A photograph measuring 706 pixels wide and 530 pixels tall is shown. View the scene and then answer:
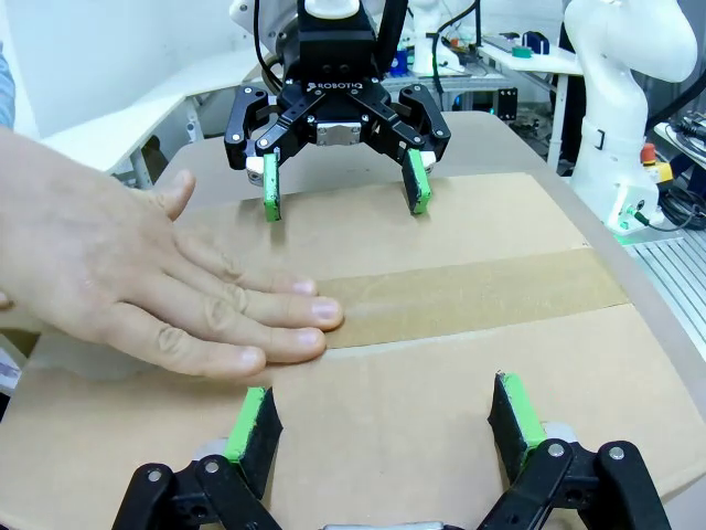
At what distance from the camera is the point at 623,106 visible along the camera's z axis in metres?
0.490

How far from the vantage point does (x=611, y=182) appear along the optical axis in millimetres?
552

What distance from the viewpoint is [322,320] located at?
21.1cm

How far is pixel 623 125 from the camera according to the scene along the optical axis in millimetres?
504

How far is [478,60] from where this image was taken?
6.278 ft
